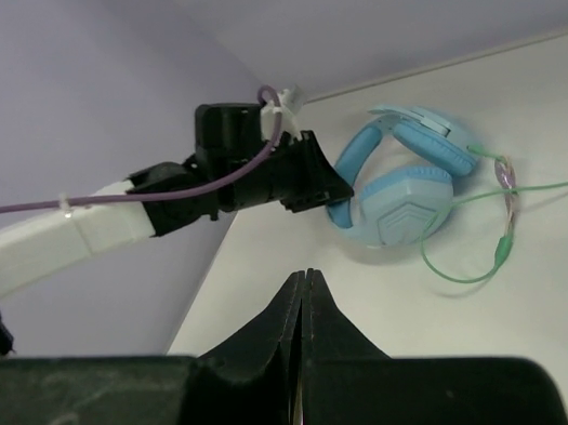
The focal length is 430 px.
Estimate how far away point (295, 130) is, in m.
0.50
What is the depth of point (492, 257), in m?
0.44
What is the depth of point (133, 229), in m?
0.42
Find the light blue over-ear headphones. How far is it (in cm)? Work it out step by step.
Location: (398, 203)
Opposite edges: (355, 238), (440, 112)
Size in pixels = √((440 − 355)² + (238 − 112)²) = 152 px
Physical size ≈ 17.2 cm
Distance = focal length × physical size ÷ size in pixels = 430 × 17.2 ÷ 152 = 48.7 cm
